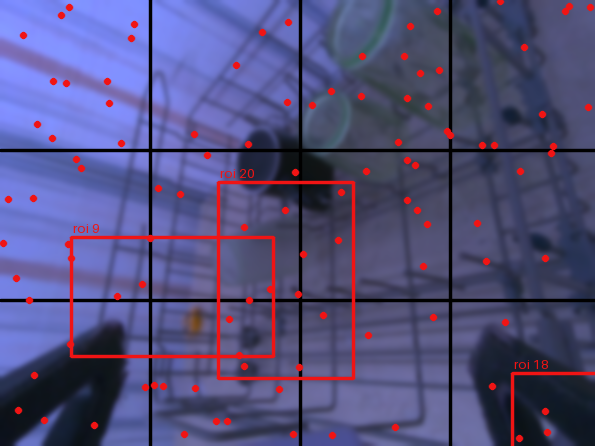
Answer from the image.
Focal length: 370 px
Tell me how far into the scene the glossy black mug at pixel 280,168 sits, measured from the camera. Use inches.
About 16.0 inches.
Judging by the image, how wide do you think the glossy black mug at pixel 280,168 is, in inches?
Somewhere near 3.0 inches.
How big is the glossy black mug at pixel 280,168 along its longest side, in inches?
Maybe 4.9 inches.
